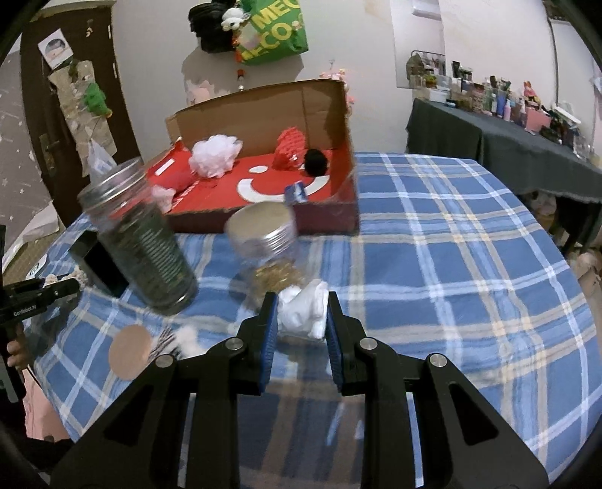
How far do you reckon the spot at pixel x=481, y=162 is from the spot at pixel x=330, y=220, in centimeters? 61.4cm
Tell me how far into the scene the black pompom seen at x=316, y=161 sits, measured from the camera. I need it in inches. 12.5in
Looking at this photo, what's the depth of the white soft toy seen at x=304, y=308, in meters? 0.112m
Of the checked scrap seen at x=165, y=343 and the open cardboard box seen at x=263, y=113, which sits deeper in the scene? the open cardboard box
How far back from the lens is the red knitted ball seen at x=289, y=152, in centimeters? 34.6cm
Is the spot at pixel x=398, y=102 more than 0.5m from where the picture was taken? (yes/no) yes
